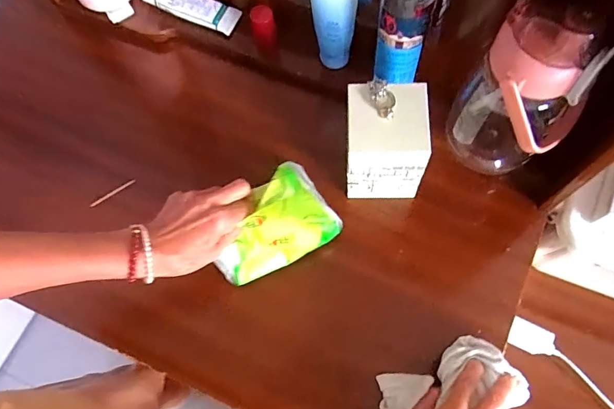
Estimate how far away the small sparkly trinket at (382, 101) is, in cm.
41.7
